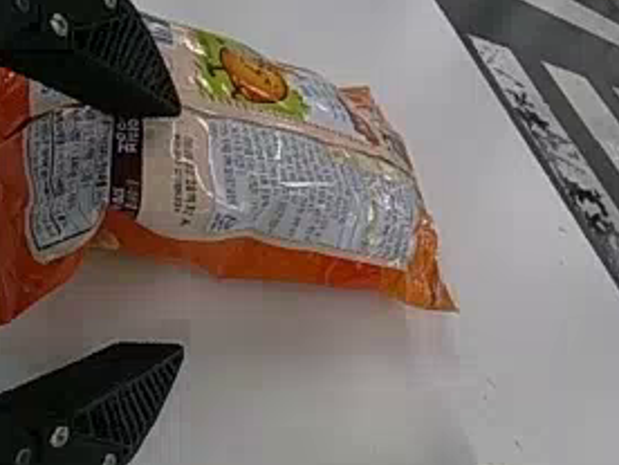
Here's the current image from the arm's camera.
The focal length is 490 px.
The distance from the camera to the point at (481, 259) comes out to 14 inches.
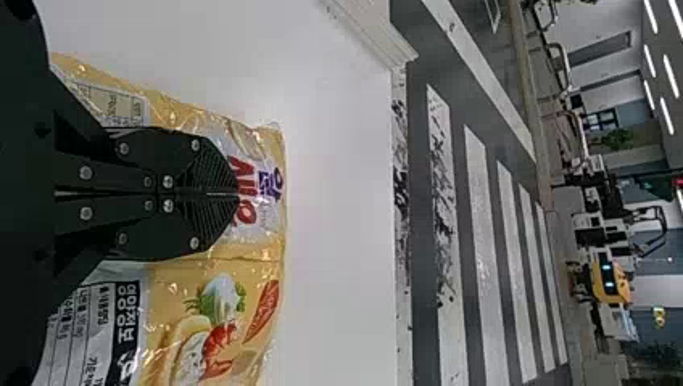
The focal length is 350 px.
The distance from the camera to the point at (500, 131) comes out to 168 inches.
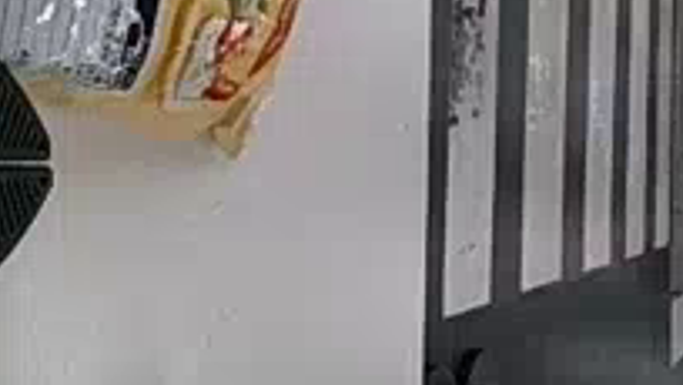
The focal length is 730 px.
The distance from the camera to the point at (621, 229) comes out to 174 inches.
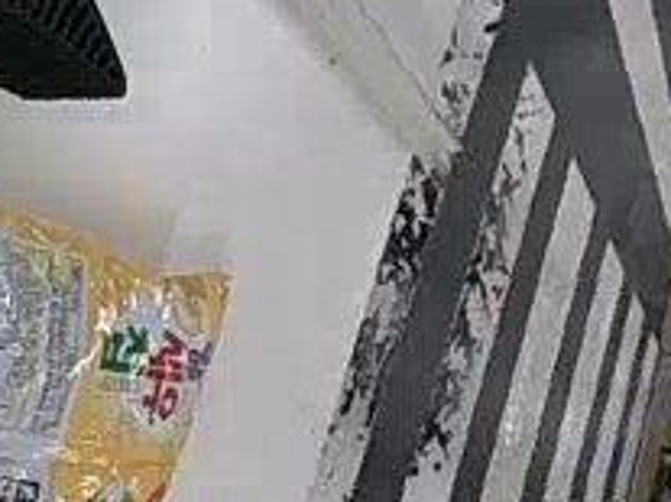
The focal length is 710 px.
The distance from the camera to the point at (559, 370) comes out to 141 inches.
